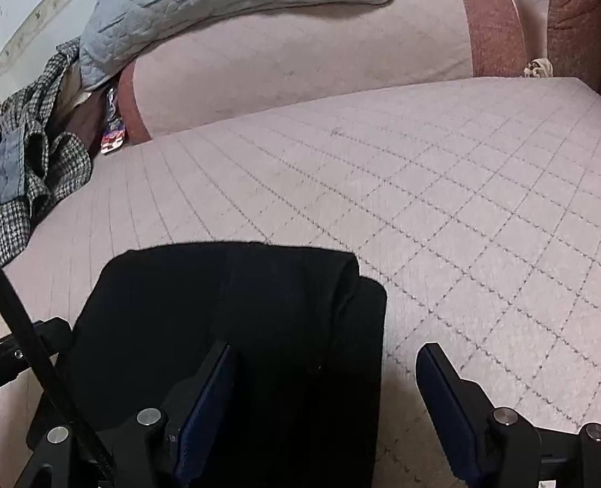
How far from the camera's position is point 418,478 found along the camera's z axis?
4.35 inches

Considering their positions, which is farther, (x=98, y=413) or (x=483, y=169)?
(x=483, y=169)

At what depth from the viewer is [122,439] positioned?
0.06 metres

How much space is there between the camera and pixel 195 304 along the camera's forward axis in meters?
0.15

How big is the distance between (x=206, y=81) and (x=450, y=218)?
502mm

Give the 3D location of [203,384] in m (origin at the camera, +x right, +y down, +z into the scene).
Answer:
(-0.029, 0.041, 0.089)

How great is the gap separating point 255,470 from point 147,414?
0.05 m

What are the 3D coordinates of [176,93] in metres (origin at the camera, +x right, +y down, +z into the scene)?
(-0.236, -0.286, 0.561)

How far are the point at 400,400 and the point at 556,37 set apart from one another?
22.50 inches

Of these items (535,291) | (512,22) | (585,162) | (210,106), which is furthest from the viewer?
(210,106)

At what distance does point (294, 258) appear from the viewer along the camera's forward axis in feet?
0.46

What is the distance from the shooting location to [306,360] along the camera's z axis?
4.73 inches

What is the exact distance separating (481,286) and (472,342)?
0.04m

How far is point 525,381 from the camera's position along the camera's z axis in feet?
0.40

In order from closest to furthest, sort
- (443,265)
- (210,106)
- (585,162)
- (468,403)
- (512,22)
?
1. (468,403)
2. (443,265)
3. (585,162)
4. (512,22)
5. (210,106)

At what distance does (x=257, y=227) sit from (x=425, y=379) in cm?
19.9

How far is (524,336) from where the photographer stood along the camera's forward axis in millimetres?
139

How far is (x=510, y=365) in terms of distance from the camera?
0.13 metres

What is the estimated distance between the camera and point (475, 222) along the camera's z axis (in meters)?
0.20

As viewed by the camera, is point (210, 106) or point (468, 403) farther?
point (210, 106)

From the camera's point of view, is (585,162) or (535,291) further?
(585,162)

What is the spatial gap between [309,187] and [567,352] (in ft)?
0.77

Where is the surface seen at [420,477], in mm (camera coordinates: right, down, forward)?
(49, 99, 110)
